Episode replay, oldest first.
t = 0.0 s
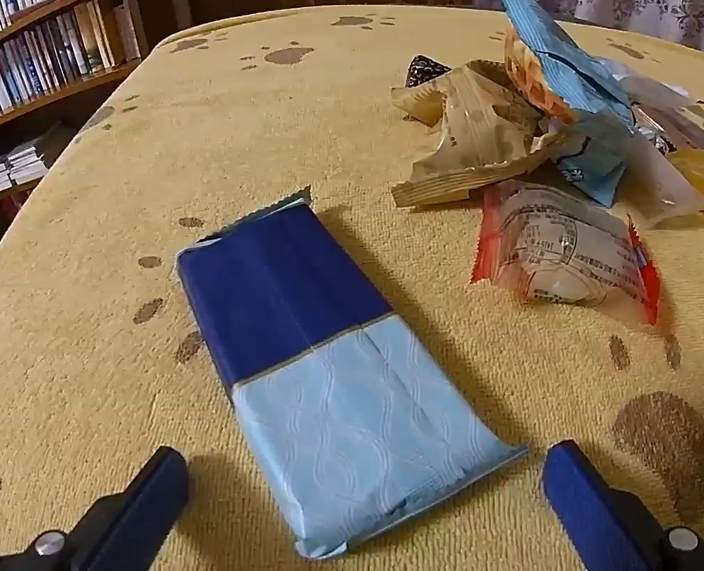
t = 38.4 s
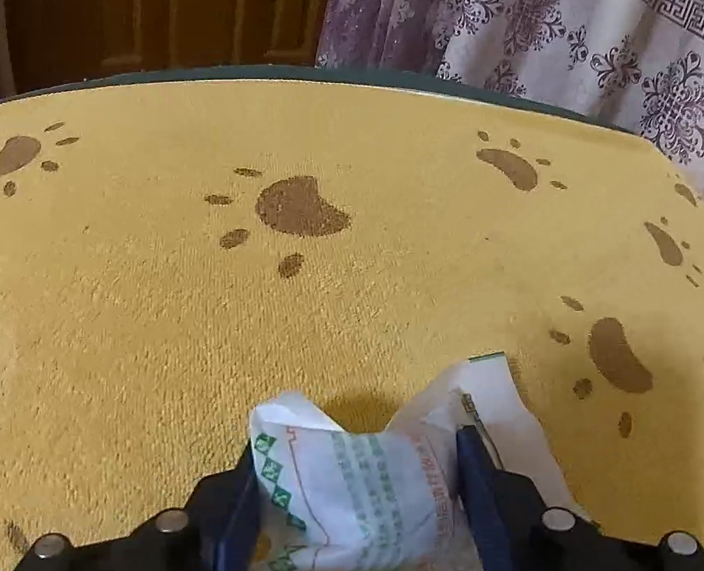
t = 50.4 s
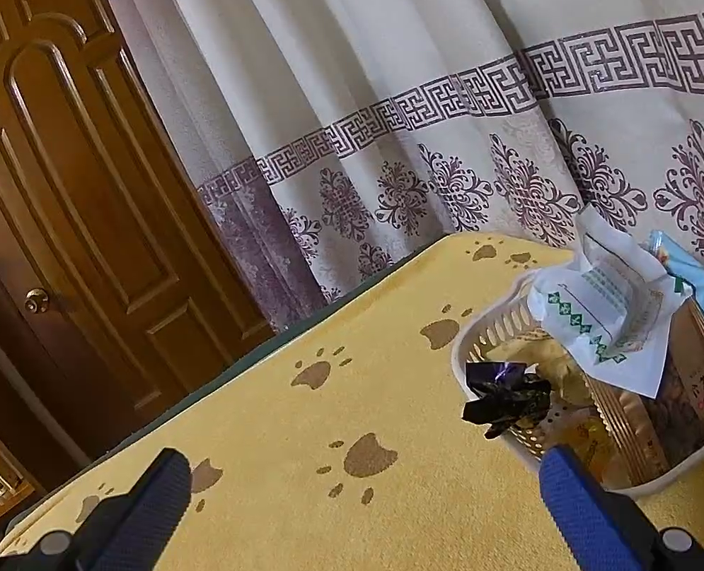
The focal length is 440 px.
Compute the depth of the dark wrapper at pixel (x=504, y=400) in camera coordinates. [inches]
about 6.7 in
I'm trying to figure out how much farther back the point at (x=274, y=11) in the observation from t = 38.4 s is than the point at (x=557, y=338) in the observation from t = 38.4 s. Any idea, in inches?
about 28.0 in
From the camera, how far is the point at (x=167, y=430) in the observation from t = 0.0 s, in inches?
about 4.7 in
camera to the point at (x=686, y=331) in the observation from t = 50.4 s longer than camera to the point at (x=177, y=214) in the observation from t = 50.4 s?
no
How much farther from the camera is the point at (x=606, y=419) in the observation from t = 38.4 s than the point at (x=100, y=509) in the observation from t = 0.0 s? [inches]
3.2 in
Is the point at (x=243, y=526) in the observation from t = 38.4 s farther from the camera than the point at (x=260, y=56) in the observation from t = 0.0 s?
no
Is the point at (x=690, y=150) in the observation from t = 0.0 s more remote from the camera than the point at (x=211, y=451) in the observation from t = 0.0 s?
yes
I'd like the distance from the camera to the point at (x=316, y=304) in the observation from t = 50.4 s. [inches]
about 36.7 in
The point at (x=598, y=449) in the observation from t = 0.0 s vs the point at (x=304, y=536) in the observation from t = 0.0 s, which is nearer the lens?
the point at (x=304, y=536) in the observation from t = 0.0 s
